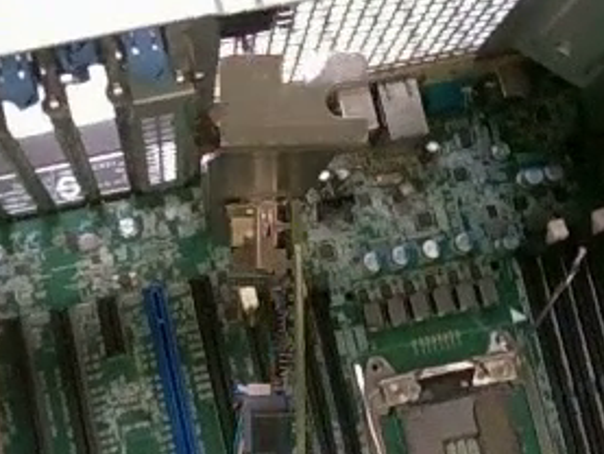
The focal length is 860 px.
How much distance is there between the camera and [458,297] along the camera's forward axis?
1.255 feet

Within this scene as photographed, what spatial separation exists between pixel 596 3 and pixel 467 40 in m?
0.059

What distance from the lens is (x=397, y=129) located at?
370mm

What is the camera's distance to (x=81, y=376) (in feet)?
1.154

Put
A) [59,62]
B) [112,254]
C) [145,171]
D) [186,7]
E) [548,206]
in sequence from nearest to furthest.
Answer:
[186,7]
[59,62]
[145,171]
[112,254]
[548,206]

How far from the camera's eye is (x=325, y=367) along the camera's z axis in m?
0.373

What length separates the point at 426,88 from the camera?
39.3 centimetres

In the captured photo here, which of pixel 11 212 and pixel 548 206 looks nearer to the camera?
pixel 11 212

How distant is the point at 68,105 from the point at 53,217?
0.112 meters

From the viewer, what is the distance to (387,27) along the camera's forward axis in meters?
0.312

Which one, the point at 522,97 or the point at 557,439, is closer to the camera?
the point at 557,439

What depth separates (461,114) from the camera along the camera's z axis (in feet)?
1.337

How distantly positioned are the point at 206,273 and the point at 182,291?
13 millimetres

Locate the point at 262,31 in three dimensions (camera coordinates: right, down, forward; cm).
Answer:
(-1.3, -5.9, 26.8)

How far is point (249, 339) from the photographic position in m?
0.368

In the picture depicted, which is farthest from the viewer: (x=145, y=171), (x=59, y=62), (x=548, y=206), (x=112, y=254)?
(x=548, y=206)

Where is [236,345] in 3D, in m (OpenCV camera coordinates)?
(-0.029, 0.052, 0.370)

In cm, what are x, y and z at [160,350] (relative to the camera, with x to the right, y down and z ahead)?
(-6.0, 5.2, 35.6)

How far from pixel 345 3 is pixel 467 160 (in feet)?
0.517

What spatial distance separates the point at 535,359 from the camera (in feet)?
1.270

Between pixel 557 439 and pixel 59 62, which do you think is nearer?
pixel 59 62

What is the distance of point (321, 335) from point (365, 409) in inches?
1.45

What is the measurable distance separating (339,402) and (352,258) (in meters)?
0.064
